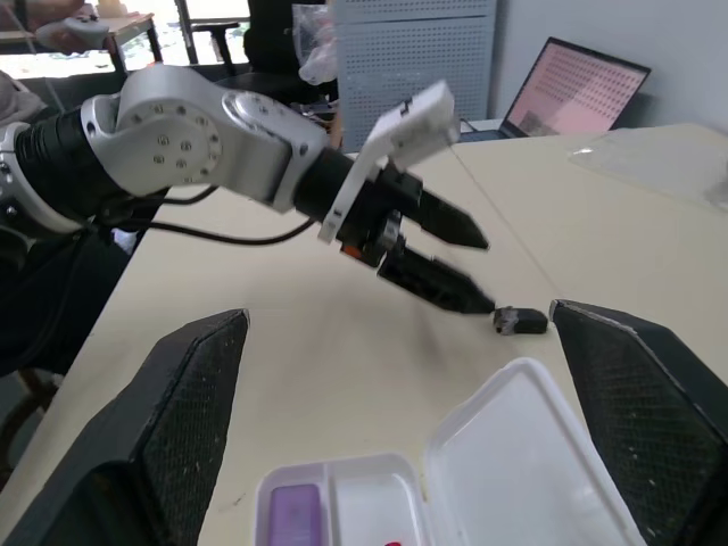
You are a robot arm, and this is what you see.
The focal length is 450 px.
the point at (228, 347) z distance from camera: 8.9 cm
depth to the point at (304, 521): 23.2 cm
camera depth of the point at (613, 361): 7.9 cm
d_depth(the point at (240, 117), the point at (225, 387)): 17.2 cm
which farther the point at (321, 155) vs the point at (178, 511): The point at (321, 155)
